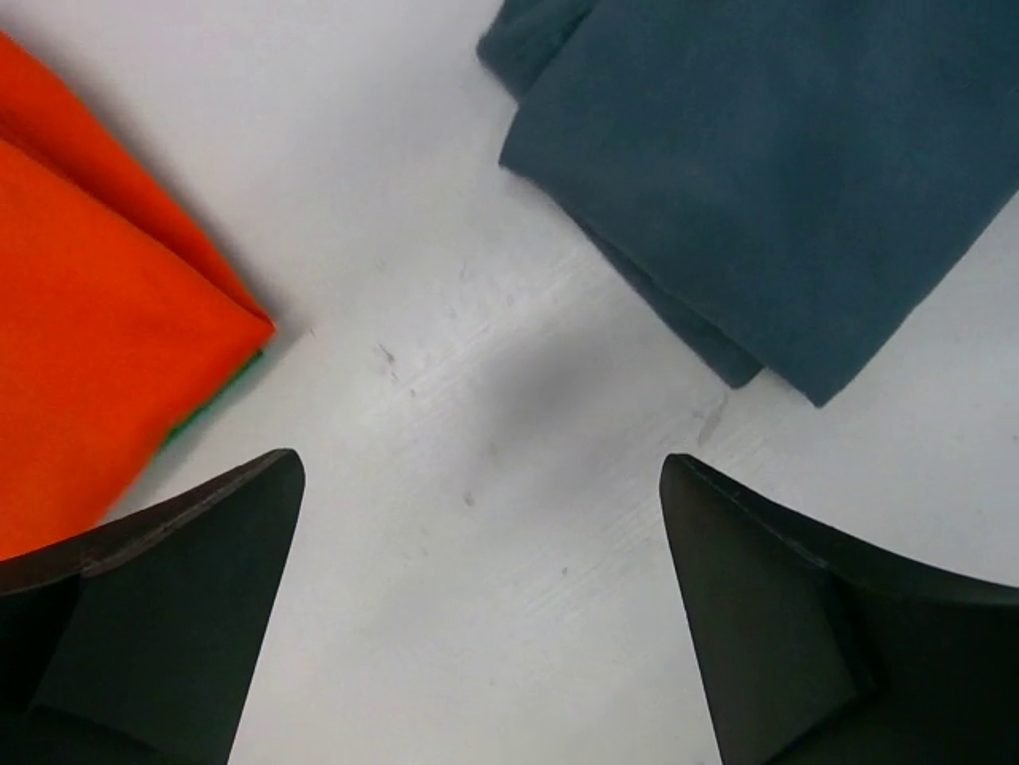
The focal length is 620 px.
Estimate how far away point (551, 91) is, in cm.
27.5
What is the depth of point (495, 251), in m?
0.317
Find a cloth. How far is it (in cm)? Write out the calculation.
Location: (790, 163)
Endpoints: (558, 202), (1007, 202)
Span in pixels = 1007 - 558 = 449 px
True span ~ 19.4 cm
Distance from the camera = focal length * true span / span in pixels = 620 * 19.4 / 449 = 26.8 cm
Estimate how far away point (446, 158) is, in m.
0.315
